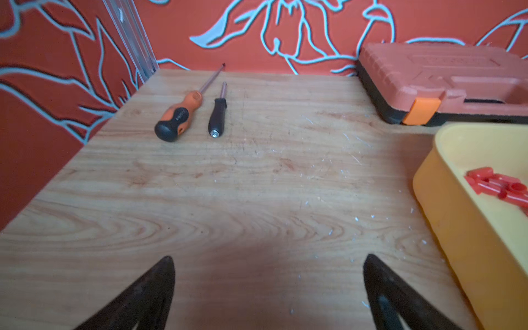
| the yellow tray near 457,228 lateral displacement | 15.4 cm to the right |
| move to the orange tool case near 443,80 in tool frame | 26.2 cm to the right, 6.2 cm up, 23.3 cm forward |
